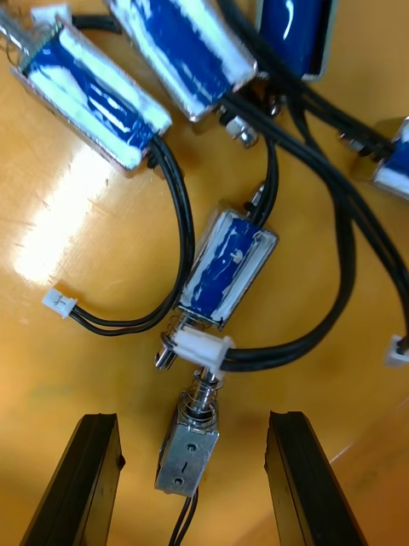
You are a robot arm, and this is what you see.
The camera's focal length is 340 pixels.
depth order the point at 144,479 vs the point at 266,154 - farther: the point at 144,479
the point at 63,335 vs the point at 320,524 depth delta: 4 cm
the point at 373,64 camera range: 8 cm
